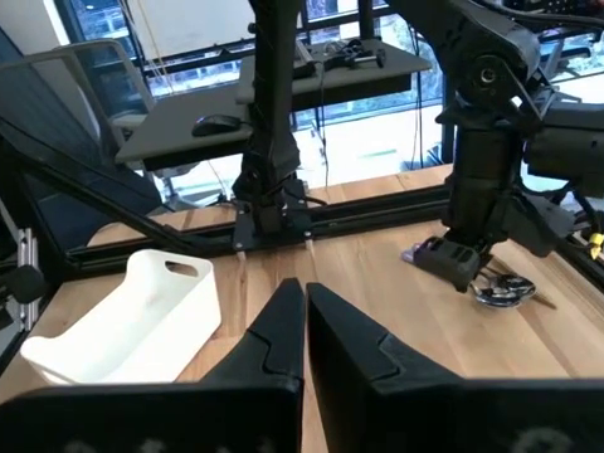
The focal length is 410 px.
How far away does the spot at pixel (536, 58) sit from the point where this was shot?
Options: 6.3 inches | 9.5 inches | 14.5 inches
14.5 inches
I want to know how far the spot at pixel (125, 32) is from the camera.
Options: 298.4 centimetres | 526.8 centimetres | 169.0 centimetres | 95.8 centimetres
298.4 centimetres
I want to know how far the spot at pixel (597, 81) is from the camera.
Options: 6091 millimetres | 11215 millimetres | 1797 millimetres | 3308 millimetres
3308 millimetres
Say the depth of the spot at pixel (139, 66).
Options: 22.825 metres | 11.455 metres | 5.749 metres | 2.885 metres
2.885 metres
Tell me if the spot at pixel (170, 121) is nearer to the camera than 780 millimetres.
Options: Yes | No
No
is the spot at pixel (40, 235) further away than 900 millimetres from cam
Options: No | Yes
No
